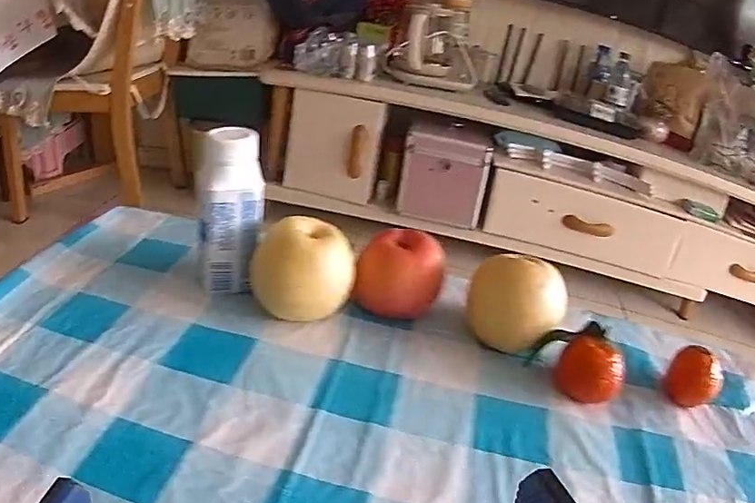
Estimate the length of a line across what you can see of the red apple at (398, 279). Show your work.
Real size ~ 7.4 cm
Edges: (393, 319), (406, 228)
Apparent size = sqrt((406 - 393)**2 + (319 - 228)**2) = 92 px
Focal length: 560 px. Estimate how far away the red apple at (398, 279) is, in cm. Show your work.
Distance = focal length * real size / apparent size = 560 * 7.4 / 92 = 45.0 cm
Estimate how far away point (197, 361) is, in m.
0.394
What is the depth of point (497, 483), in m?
0.321
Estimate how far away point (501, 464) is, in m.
0.334
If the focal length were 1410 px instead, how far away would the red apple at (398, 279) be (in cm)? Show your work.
Distance = focal length * real size / apparent size = 1410 * 7.4 / 92 = 113.4 cm
